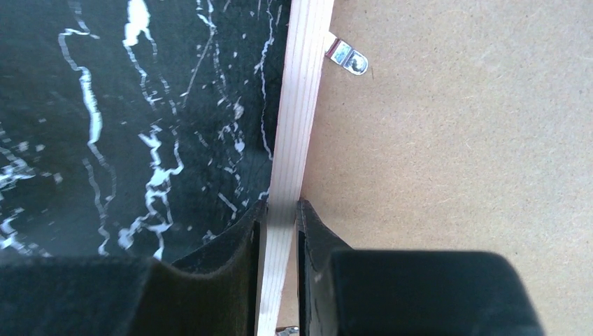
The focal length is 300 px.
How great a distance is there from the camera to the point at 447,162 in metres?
0.178

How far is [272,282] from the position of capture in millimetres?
190

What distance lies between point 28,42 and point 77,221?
0.130m

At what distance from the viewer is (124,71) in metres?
0.169

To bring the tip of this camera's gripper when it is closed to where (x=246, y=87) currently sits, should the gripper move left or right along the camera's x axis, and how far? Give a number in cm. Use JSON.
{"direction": "left", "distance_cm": 2.0}

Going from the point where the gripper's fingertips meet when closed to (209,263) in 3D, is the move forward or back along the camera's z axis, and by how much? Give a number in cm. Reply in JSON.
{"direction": "back", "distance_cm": 7.7}

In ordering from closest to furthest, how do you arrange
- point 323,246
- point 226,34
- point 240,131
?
point 323,246, point 226,34, point 240,131

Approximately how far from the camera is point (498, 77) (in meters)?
0.154

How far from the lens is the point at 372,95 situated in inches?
6.57

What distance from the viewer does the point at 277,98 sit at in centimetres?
16.7

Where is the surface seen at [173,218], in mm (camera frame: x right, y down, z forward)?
(-90, 34, 219)

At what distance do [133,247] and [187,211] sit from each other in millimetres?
66

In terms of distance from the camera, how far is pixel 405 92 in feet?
0.535

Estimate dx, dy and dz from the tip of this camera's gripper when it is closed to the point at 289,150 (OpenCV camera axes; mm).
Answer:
(4, -29, 11)

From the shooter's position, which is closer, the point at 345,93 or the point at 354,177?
the point at 345,93

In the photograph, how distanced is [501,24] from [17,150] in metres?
0.300

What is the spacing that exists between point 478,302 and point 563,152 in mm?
196

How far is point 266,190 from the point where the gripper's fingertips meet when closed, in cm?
5.2

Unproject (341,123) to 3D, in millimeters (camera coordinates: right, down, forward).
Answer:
(26, -28, 177)

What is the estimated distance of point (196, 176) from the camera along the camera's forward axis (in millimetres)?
199

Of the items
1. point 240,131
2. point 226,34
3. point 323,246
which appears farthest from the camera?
point 240,131

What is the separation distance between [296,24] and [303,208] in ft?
0.269

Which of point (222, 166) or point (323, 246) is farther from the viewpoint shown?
point (222, 166)

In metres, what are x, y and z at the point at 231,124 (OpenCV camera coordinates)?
(-0.038, -0.027, 0.178)

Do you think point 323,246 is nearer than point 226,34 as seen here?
Yes

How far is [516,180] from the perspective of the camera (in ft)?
0.596
